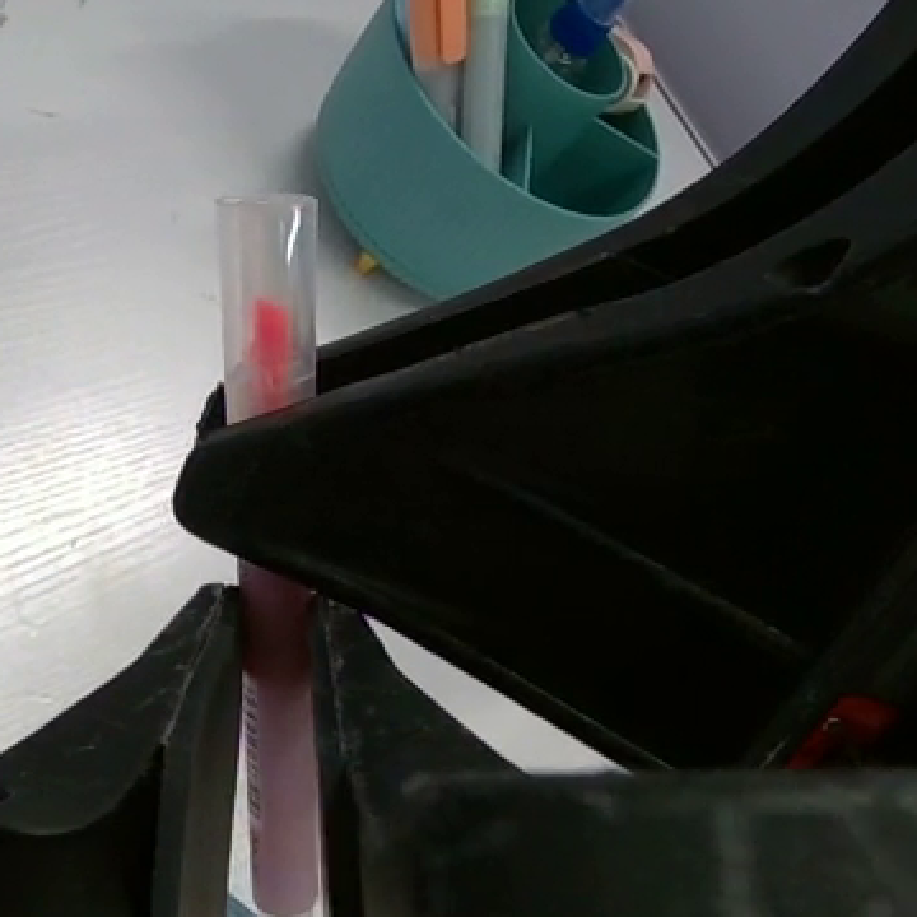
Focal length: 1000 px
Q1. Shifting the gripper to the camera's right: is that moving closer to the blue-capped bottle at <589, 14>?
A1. yes

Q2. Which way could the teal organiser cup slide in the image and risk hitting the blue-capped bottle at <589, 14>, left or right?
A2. right

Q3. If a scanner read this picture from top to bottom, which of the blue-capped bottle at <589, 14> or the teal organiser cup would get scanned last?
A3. the teal organiser cup

